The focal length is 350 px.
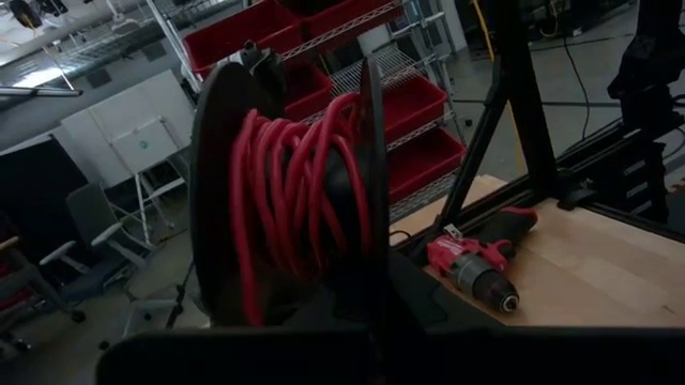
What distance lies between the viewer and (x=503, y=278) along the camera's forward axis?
42.9 cm

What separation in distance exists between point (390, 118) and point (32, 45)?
436.6 cm

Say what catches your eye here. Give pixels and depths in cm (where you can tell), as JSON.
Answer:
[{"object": "black reel", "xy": [219, 193], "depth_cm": 9.7}, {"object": "red cord", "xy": [305, 183]}]

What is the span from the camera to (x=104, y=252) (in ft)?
8.375

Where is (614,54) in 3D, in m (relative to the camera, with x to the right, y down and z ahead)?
(2.596, -1.361, 3.295)

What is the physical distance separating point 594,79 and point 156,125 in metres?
4.845

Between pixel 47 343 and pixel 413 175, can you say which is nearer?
pixel 413 175

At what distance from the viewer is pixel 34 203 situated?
3.338 meters

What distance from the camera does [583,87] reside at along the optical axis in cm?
290.8

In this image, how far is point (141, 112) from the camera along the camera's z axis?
4403mm

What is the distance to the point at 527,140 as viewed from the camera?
57.2 cm

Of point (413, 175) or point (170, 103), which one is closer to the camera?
point (413, 175)

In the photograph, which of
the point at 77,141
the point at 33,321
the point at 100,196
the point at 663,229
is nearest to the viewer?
the point at 663,229

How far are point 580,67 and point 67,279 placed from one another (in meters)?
5.009

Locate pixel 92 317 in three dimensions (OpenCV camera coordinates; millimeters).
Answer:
(-2406, 1160, 3271)

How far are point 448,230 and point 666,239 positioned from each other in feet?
0.851

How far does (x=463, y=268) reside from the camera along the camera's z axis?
0.462 m

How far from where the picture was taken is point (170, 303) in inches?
106.86
